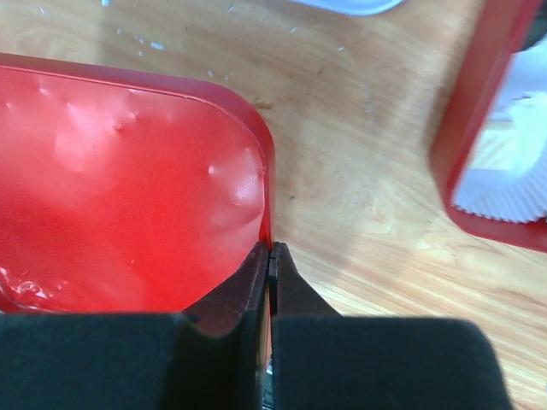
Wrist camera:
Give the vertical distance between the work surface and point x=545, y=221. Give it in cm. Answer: About 2.8cm
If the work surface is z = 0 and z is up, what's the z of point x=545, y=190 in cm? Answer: About 2.5cm
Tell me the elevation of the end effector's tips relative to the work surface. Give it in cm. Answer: About 11.1cm
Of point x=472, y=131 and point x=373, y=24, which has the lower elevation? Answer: Point x=373, y=24
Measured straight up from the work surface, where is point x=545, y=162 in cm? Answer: About 1.8cm
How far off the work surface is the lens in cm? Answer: About 23.2cm
